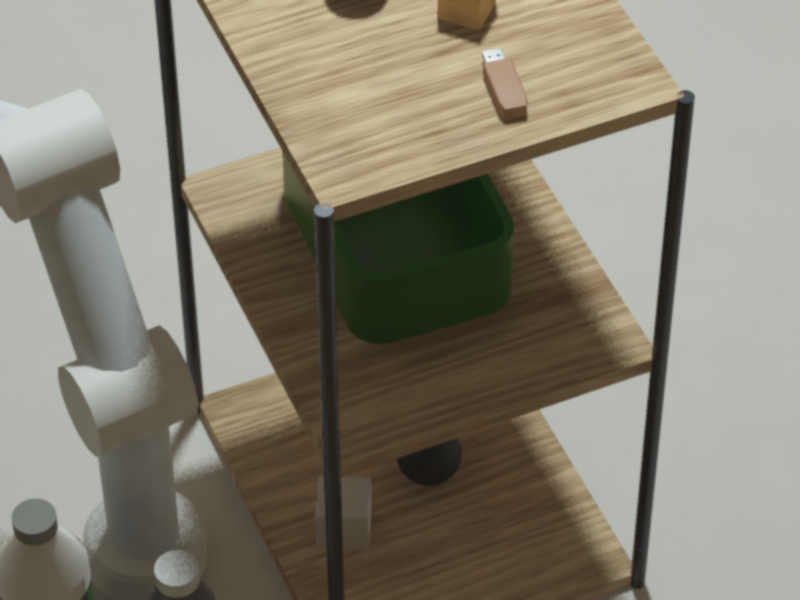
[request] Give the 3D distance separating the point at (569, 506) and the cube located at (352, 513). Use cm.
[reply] 17 cm.
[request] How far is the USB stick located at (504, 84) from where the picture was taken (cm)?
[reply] 173 cm.
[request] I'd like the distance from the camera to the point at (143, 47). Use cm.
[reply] 249 cm.
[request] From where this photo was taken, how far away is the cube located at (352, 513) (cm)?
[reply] 209 cm.
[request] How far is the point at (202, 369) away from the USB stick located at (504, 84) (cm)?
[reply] 59 cm.
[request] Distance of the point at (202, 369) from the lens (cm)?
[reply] 225 cm.
